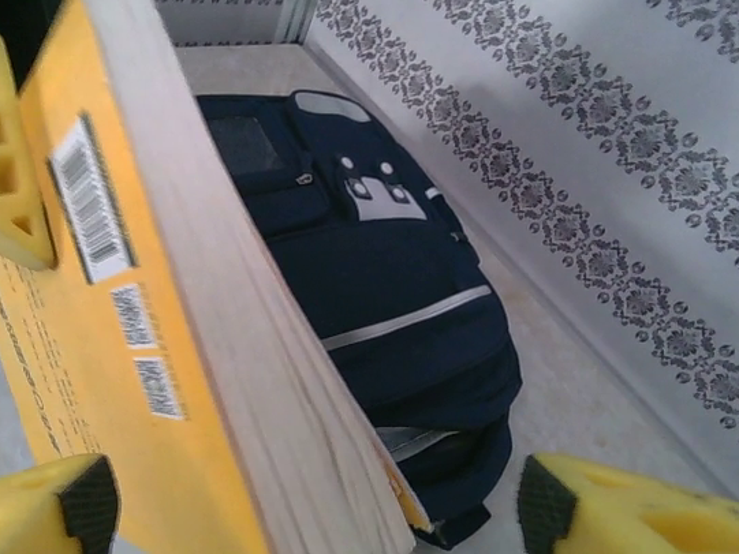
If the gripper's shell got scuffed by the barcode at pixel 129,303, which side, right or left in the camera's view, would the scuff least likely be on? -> Right
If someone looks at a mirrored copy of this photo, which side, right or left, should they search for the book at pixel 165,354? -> Right
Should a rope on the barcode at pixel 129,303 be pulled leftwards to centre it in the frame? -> No
